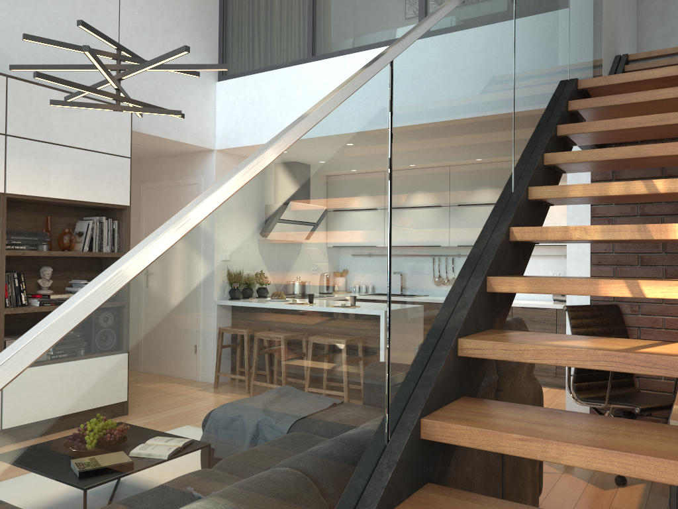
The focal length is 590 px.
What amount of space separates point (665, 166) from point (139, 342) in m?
2.48

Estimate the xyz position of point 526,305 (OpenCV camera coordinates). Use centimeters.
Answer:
(195, 53, 611)

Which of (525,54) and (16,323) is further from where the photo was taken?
(16,323)

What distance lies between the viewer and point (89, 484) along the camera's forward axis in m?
0.74

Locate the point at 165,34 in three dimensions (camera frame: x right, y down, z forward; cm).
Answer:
(-162, -206, 550)

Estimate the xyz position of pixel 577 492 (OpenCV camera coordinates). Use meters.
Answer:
(1.31, 1.31, 3.24)

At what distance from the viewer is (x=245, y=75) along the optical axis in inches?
232

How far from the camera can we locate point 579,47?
11.3ft

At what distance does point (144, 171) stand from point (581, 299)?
4.82 m

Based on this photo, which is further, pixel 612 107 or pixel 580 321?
pixel 580 321

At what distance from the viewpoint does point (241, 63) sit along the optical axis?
595 cm

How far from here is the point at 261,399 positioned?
1021 mm

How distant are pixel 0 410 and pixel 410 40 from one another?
1.25m

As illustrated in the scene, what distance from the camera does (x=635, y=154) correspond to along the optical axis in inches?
92.9

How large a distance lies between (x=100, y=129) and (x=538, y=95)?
3328 millimetres

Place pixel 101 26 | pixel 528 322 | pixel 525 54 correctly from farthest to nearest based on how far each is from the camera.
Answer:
pixel 528 322
pixel 101 26
pixel 525 54

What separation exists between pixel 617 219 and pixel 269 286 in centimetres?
363

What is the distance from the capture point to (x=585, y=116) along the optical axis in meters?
3.09

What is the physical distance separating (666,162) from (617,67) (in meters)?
2.93

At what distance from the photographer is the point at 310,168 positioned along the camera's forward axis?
3.75 feet

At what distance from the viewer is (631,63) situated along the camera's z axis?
514 centimetres

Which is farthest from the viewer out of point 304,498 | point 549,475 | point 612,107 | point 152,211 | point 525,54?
point 152,211

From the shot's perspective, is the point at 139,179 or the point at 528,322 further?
the point at 139,179
